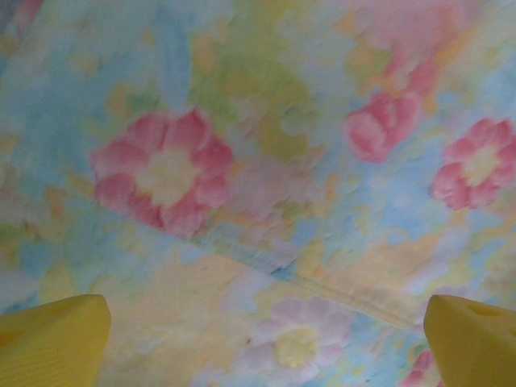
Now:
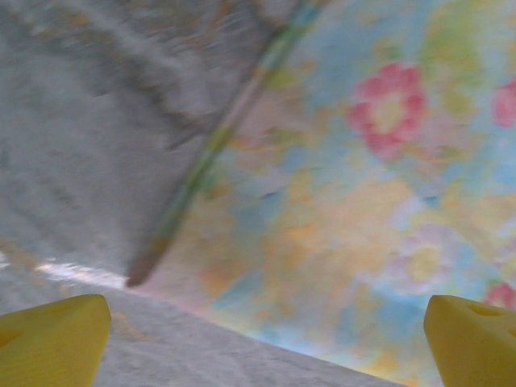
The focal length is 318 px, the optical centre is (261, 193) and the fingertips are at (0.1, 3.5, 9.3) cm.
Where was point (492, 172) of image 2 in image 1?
[373, 219]
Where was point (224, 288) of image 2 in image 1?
out of view
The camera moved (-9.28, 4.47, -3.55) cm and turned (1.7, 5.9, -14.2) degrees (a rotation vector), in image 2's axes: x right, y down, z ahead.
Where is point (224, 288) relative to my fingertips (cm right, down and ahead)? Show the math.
Same point in image 1: out of view, so can't triangulate
Estimated depth: about 13.6 cm
Right of the camera = (x - centre x) * depth / focal length = (224 - 261) * 13.6 / 318 = -1.6 cm
Down from the camera = (y - centre y) * depth / focal length = (288 - 193) * 13.6 / 318 = 4.1 cm
From the fingertips = (right, down, depth) - fingertips = (-1.6, 4.1, 13.6) - (0.1, 3.5, 9.3) = (-1.7, 0.6, 4.3) cm
Between the fingers? no
